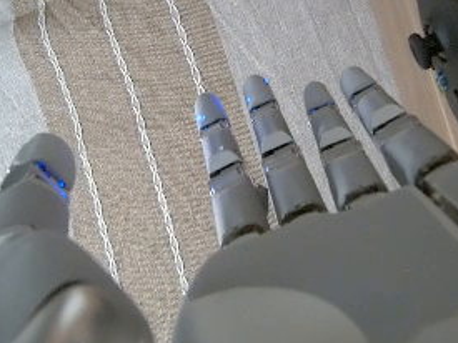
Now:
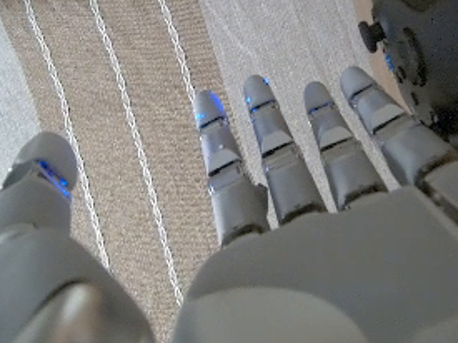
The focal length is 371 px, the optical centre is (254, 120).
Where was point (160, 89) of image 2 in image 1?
[175, 109]
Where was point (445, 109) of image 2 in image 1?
out of view
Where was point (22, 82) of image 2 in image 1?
[36, 106]
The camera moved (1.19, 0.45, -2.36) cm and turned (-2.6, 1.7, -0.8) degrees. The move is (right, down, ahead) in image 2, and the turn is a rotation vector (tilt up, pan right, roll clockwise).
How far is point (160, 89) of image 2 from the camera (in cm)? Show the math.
In image 1: (175, 109)
Lens distortion: small
Without the rotation = (175, 109) rotated by (2.6, -1.7, 0.8) degrees = (163, 91)
Parallax in x = 163 - 160 = 3 px, too small to triangulate
Depth ≈ 58.6 cm
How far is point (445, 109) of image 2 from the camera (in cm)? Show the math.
In image 1: out of view, so can't triangulate
Depth ≈ 15.0 cm
